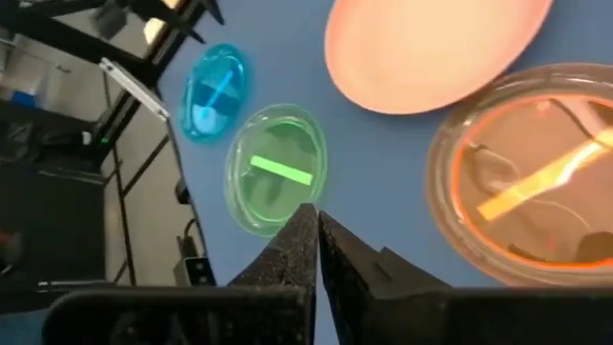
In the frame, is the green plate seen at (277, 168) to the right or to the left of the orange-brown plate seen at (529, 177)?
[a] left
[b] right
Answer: [a] left
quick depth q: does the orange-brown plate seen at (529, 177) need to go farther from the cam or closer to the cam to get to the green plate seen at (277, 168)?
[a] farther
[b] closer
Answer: [a] farther
